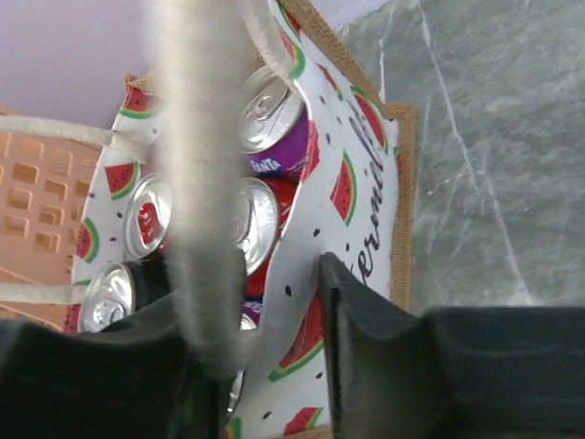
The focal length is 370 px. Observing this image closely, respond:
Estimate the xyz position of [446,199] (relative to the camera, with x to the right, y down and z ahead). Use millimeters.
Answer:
(101, -13, 242)

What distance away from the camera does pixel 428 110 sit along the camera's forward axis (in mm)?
264

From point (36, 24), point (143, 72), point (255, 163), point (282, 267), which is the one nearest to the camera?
point (282, 267)

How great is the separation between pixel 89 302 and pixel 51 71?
1.177ft

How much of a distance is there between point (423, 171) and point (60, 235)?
263 mm

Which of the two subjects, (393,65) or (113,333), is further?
(393,65)

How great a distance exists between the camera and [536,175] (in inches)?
8.33

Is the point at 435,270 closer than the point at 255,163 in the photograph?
No

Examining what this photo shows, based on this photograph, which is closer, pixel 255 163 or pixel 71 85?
pixel 255 163

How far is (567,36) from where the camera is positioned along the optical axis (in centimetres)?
21.8

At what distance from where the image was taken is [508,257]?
211 millimetres

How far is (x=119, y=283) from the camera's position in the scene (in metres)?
0.191

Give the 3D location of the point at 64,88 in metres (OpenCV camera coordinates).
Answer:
(-0.284, -0.164, 0.460)

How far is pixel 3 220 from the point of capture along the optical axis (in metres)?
0.245

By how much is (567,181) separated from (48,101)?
0.575m

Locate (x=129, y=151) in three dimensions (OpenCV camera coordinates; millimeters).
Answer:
(-111, -46, 252)

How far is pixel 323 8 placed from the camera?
1.070ft

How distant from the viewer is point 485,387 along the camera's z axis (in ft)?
0.110

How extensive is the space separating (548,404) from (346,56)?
0.692ft

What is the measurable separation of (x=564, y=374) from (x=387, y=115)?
266mm

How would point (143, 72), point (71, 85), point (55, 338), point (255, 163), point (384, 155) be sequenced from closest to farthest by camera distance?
point (55, 338) < point (255, 163) < point (384, 155) < point (143, 72) < point (71, 85)

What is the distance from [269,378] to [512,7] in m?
0.275

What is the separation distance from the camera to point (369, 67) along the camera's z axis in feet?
1.010
